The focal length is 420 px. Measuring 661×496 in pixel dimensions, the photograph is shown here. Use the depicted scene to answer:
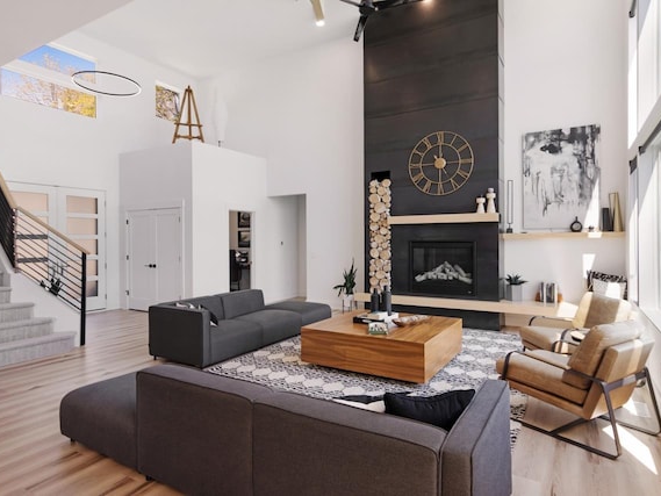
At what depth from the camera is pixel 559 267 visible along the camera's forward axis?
20.1 feet

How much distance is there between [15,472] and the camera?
235 centimetres

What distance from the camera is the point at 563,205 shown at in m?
6.11

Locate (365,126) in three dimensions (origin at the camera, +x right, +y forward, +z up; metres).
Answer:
(0.58, 7.12, 2.05)

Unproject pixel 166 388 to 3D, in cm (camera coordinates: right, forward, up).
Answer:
(-83, 211, -71)

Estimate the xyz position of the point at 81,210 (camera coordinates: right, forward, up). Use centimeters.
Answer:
(-452, 755, 67)

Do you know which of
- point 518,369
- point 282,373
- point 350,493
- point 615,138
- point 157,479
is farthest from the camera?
point 615,138

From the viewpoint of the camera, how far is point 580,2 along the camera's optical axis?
604cm

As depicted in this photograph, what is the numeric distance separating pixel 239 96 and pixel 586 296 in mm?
7661

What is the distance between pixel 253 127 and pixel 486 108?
490 cm

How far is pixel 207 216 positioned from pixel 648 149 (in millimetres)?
6295

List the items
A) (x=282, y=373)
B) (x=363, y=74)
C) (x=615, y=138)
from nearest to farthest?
(x=282, y=373), (x=615, y=138), (x=363, y=74)

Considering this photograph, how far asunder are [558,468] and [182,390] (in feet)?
7.07

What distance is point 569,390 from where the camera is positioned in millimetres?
2808

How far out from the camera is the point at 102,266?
25.7ft

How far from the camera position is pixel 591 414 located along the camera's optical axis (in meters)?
2.72

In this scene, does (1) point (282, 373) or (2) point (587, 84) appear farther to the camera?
(2) point (587, 84)

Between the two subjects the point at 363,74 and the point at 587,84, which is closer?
the point at 587,84

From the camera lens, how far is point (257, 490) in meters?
1.82

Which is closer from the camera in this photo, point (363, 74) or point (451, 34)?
point (451, 34)

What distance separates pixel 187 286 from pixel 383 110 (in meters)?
4.47

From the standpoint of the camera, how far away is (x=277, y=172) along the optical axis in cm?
875

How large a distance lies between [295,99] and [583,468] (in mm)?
7736
